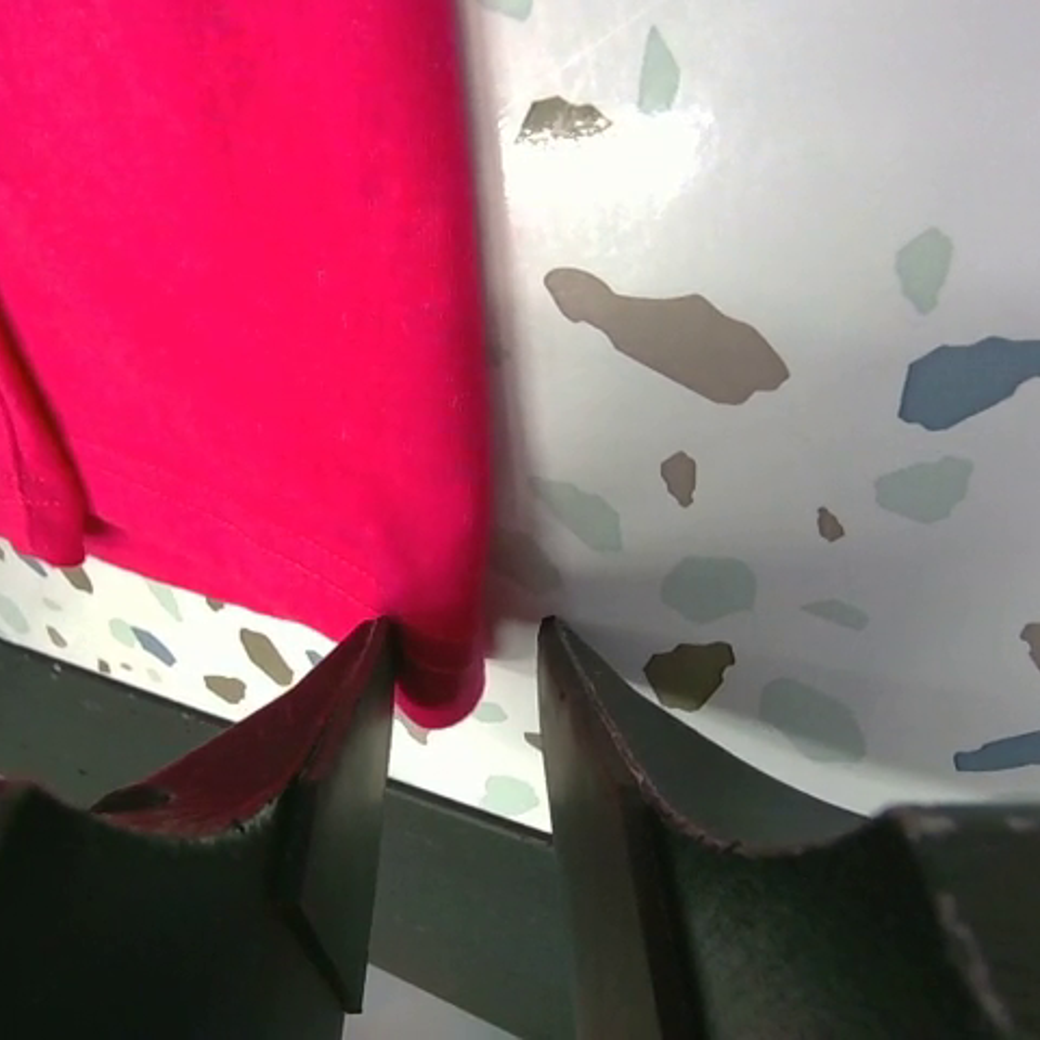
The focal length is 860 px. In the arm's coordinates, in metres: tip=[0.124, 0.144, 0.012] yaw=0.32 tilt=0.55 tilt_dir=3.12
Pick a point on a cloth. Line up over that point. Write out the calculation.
Cloth: at (120, 269)
Where the gripper would land: (464, 636)
Gap right in the image ≈ -0.064 m
Gap up in the image ≈ 0.054 m
Image right, in the arm's axes = (cos(yaw), sin(yaw)) = (cos(0.32), sin(0.32)) = (0.949, 0.315)
Image up, in the arm's axes = (-sin(yaw), cos(yaw)) = (-0.315, 0.949)
Move = gap right * image right + gap up * image up = -0.064 * (0.949, 0.315) + 0.054 * (-0.315, 0.949) = (-0.078, 0.031) m
Target = tip + move = (0.124, 0.144) + (-0.078, 0.031) = (0.046, 0.175) m
Distance to move = sqrt((-0.078)^2 + 0.031^2) = 0.084 m
Already lined up (within 0.02 m)? 0.084 >= 0.02, so no
